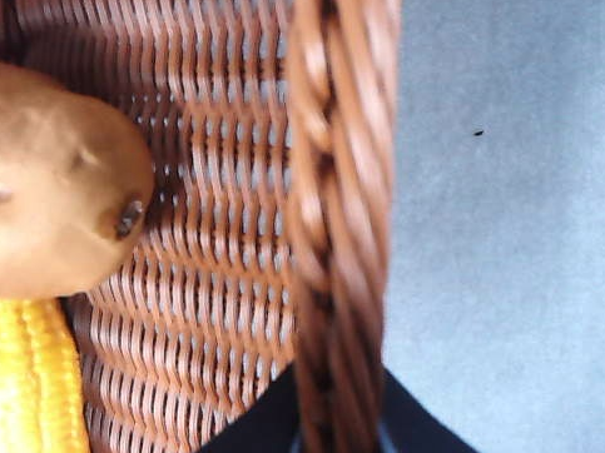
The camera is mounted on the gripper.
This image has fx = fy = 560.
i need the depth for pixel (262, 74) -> Looks like 172 mm.
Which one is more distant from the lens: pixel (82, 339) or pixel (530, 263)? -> pixel (530, 263)
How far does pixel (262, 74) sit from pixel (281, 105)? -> It comes to 11 mm.
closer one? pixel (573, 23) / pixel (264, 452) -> That would be pixel (264, 452).
